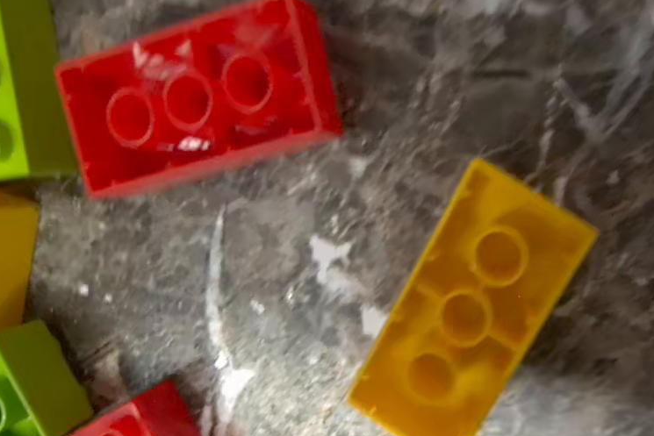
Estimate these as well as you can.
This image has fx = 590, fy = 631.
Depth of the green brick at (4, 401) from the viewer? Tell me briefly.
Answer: It's roughly 16.7 centimeters from the lens.
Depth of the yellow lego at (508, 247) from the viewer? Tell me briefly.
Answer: It's roughly 13.5 centimeters from the lens.
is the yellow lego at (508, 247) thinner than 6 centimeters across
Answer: yes
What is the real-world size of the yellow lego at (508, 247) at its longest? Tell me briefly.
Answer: It's about 6.4 centimeters long.
